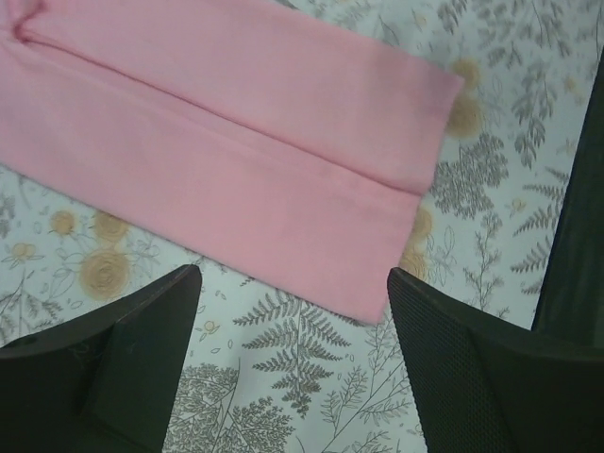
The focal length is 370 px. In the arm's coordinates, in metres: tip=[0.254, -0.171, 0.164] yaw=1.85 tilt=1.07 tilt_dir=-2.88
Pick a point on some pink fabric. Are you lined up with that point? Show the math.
Pink fabric: at (255, 132)
Going straight down, the gripper lands at: (285, 288)
Offset right in the image ≈ -0.027 m
Offset up in the image ≈ 0.131 m
Image right, in the arm's axes = (cos(yaw), sin(yaw)) = (cos(1.85), sin(1.85)) = (-0.276, 0.961)
Image up, in the arm's axes = (-sin(yaw), cos(yaw)) = (-0.961, -0.276)
Move = offset right × image right + offset up × image up = -0.027 × (-0.276, 0.961) + 0.131 × (-0.961, -0.276) = (-0.118, -0.062) m
New position = tip + move = (0.254, -0.171) + (-0.118, -0.062) = (0.136, -0.233) m
Distance to move = √((-0.118)² + (-0.062)²) = 0.133 m
Lined up (within 0.02 m)? 0.133 ≥ 0.02, so no
